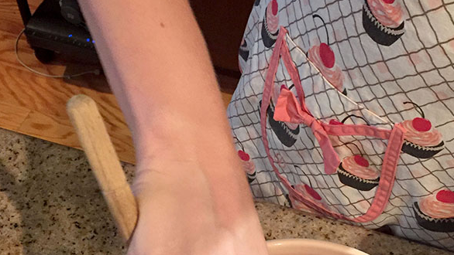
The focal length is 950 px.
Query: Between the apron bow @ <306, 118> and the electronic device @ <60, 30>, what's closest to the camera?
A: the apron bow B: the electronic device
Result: A
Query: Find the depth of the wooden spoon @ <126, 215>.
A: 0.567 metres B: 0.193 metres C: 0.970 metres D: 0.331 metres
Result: A
